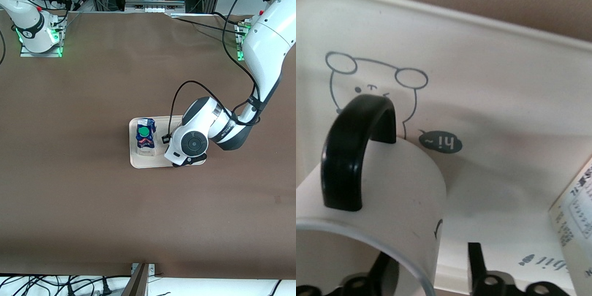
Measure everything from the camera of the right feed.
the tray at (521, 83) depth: 15.8 cm.
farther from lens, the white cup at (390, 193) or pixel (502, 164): Pixel (502, 164).
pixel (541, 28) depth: 14.4 cm.
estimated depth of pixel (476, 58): 15.4 cm.
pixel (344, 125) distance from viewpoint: 11.3 cm.
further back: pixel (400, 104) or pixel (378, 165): Pixel (400, 104).
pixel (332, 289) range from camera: 17.4 cm.
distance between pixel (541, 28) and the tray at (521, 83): 3.0 cm.
